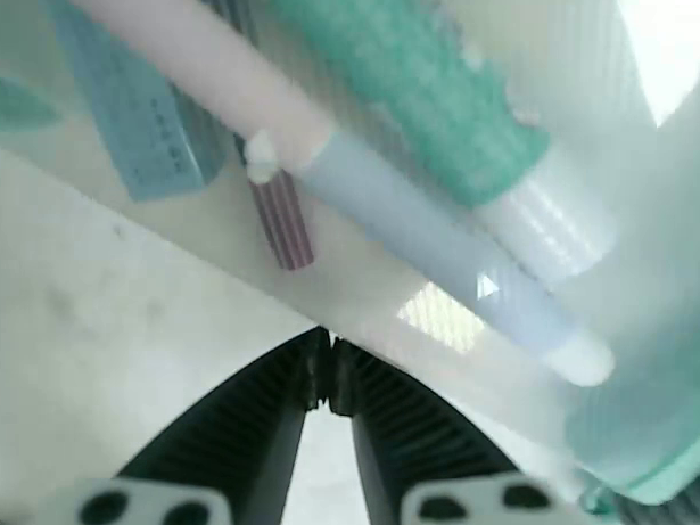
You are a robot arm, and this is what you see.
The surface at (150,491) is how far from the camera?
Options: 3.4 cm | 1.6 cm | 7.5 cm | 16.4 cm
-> 7.5 cm
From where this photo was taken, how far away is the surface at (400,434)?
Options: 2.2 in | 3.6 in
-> 3.6 in
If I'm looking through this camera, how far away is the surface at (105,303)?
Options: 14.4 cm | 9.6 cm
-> 14.4 cm
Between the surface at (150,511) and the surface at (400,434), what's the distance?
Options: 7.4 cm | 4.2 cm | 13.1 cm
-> 4.2 cm
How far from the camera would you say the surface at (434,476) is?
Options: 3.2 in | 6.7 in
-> 3.2 in
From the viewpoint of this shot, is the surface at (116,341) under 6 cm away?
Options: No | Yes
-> No
